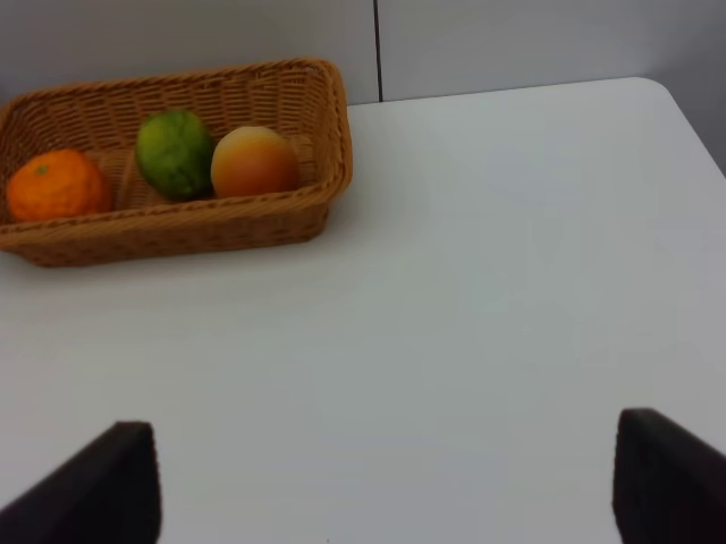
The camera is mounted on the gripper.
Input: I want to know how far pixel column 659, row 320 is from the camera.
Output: 0.479 m.
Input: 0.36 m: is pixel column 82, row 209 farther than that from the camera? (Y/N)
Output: Y.
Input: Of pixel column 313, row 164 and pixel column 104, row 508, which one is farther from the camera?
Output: Pixel column 313, row 164, by depth.
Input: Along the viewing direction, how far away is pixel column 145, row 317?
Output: That's 0.508 m.
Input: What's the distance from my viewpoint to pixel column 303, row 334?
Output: I'd estimate 0.489 m.
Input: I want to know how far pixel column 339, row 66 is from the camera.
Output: Depth: 0.661 m.
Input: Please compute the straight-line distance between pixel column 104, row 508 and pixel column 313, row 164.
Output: 0.534 m or so.
